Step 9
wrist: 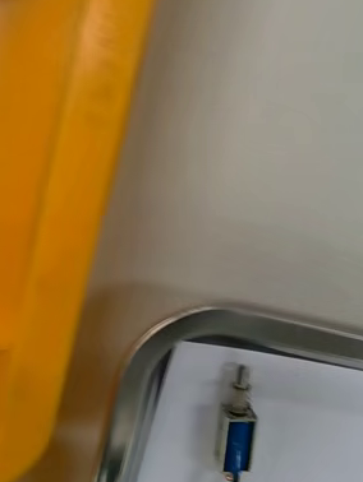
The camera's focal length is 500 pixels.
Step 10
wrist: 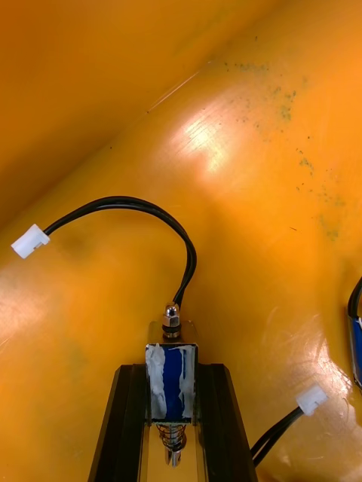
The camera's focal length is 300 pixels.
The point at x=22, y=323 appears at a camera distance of 0.108 m.
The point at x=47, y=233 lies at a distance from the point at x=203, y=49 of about 0.074 m.
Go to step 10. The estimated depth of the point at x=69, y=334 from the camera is 0.107 m.
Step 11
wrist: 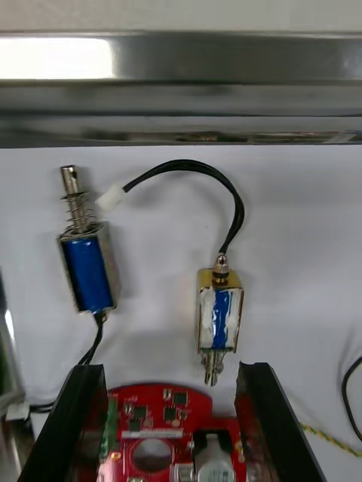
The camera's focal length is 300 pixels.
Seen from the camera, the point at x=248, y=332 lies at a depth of 0.127 m.
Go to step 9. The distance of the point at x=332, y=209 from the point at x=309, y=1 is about 0.083 m.
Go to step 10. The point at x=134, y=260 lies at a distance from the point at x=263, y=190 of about 0.049 m.
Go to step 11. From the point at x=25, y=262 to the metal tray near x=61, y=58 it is 0.075 m.
